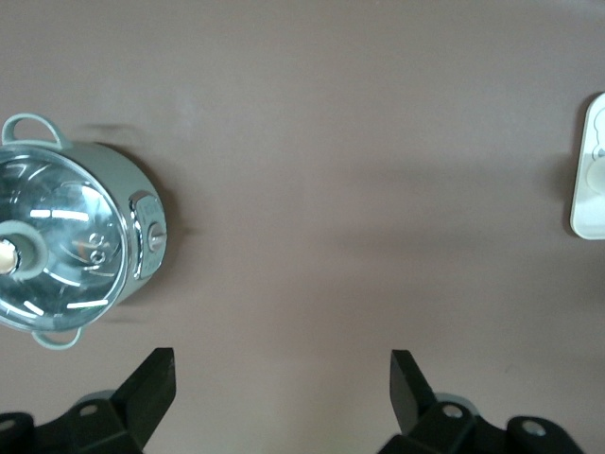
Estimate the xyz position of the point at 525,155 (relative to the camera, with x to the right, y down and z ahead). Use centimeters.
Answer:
(33.4, -11.5, 55.4)

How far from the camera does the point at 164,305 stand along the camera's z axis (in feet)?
2.024

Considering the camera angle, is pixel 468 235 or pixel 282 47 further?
pixel 468 235

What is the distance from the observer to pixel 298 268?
59.8 cm

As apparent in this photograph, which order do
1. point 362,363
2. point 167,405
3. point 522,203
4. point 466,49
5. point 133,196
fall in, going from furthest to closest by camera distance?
point 362,363 → point 522,203 → point 466,49 → point 133,196 → point 167,405

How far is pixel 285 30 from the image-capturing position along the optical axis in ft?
1.700

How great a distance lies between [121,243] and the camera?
485 millimetres

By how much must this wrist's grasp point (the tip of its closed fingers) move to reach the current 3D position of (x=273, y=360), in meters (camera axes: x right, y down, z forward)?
(-0.045, 0.164, 0.474)

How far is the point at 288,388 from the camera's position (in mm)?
650

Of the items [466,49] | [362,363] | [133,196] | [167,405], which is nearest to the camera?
[167,405]

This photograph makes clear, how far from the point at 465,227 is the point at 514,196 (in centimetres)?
8.8

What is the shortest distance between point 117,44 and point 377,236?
480 millimetres

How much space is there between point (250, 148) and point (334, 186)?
0.459ft

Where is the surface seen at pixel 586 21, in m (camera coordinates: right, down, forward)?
(0.394, -0.294, 0.512)

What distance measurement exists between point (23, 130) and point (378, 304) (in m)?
0.614

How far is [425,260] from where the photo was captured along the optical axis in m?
0.592

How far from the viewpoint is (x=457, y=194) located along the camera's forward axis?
568 mm

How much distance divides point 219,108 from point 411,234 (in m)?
0.353

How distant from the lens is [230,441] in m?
0.678

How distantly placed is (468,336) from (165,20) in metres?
0.684

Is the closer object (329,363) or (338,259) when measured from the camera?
(338,259)

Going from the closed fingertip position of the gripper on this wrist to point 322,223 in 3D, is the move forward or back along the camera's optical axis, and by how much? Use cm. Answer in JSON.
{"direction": "forward", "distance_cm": 41.6}

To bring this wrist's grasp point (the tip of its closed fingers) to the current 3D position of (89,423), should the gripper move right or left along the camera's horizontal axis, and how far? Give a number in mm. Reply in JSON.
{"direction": "left", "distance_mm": 50}

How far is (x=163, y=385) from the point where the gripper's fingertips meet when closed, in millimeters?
51

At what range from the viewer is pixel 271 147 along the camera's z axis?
55.5cm

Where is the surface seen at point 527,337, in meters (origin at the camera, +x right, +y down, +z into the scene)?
(0.381, 0.181, 0.622)

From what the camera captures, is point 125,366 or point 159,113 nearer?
point 159,113
